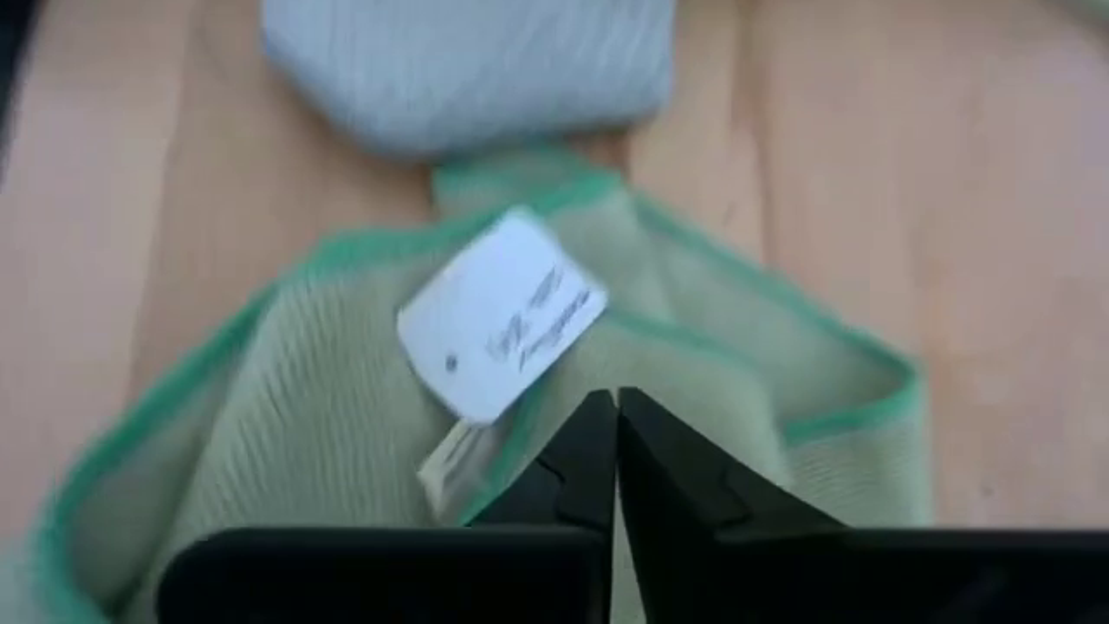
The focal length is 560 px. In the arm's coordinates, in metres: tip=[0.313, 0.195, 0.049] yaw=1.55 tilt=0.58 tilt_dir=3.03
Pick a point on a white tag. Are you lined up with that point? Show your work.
White tag: at (503, 311)
Spot straight below the gripper: (582, 420)
Gap right in the picture ≈ -0.023 m
Gap up in the picture ≈ 0.027 m
Picture right, in the arm's axes = (cos(yaw), sin(yaw)) = (cos(1.55), sin(1.55)) = (0.021, 1.000)
Picture up, in the arm's axes = (-sin(yaw), cos(yaw)) = (-1.000, 0.021)
Move = gap right × picture right + gap up × picture up = -0.023 × (0.021, 1.000) + 0.027 × (-1.000, 0.021) = (-0.027, -0.022) m
New position = tip + move = (0.313, 0.195) + (-0.027, -0.022) = (0.286, 0.173) m
Distance to move = √((-0.027)² + (-0.022)²) = 0.035 m
Lined up (within 0.02 m)? 0.035 ≥ 0.02, so no
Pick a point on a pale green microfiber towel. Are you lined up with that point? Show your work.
Pale green microfiber towel: at (283, 434)
Spot straight below the gripper: (582, 420)
Gap right in the picture ≈ -0.070 m
Gap up in the picture ≈ -0.004 m
Picture right, in the arm's axes = (cos(yaw), sin(yaw)) = (cos(1.55), sin(1.55)) = (0.021, 1.000)
Picture up, in the arm's axes = (-sin(yaw), cos(yaw)) = (-1.000, 0.021)
Move = gap right × picture right + gap up × picture up = -0.070 × (0.021, 1.000) + (-0.004) × (-1.000, 0.021) = (0.003, -0.070) m
New position = tip + move = (0.313, 0.195) + (0.003, -0.070) = (0.316, 0.125) m
Distance to move = √(0.003² + (-0.070)²) = 0.070 m
Lined up (within 0.02 m)? 0.070 ≥ 0.02, so no
